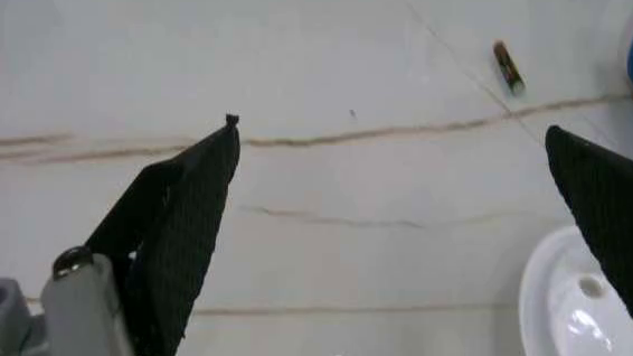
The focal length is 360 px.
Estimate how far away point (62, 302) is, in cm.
6.5
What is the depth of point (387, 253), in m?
0.220
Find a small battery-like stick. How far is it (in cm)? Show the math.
Pixel: (508, 68)
Edges: (495, 42), (519, 91)
Size in pixels = √((519 - 495)² + (91 - 42)²) = 55 px
Real size ≈ 4.5 cm
Distance = focal length × real size / size in pixels = 360 × 4.5 / 55 = 29.5 cm
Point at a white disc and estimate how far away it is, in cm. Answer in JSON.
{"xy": [570, 311], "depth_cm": 19.5}
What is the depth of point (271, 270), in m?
0.216
